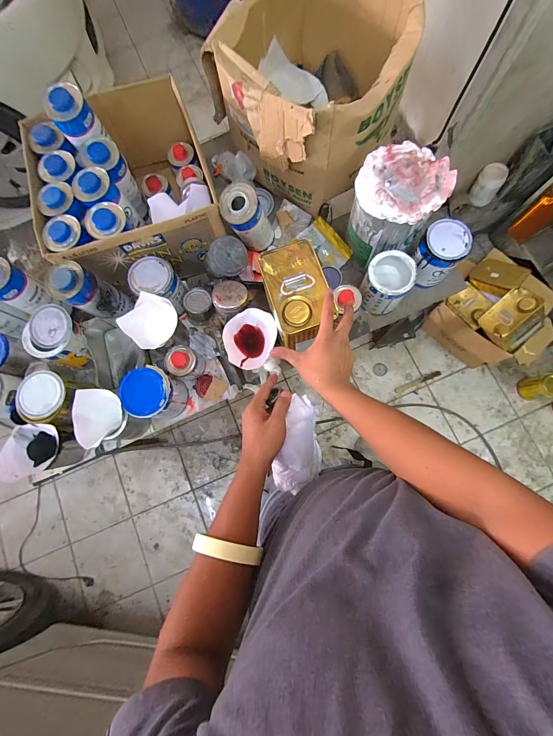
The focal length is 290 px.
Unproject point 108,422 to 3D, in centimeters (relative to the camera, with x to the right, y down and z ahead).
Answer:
(-37.6, 12.3, 65.7)

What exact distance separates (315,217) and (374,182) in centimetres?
24.7

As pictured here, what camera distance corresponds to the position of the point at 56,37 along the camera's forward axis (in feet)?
4.61

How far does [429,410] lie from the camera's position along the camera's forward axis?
1.41m

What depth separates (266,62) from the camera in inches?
29.06

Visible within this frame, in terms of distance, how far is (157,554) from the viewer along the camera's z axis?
136.2 cm

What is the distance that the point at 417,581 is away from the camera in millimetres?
230

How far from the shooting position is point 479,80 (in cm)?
85.4

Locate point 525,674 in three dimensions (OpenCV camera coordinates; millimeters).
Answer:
(132, 163, 156)

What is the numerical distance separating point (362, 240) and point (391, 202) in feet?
0.40

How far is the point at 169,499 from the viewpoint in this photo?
1.40m

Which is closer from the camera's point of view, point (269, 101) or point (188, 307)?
point (269, 101)

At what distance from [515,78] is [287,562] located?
4.570 feet

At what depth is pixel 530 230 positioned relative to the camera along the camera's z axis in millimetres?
1344

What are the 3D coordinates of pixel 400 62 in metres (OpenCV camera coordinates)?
(0.251, -0.620, 0.594)

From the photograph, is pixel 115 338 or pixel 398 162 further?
pixel 115 338

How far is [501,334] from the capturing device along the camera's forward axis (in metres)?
1.03

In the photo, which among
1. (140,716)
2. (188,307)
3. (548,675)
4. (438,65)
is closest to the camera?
(548,675)

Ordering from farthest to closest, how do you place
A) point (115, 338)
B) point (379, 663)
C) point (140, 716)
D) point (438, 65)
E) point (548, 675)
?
1. point (438, 65)
2. point (115, 338)
3. point (140, 716)
4. point (379, 663)
5. point (548, 675)

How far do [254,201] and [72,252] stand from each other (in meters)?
0.39

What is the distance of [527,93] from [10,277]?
1593mm

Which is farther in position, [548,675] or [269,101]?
[269,101]

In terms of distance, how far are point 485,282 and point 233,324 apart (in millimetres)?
1076
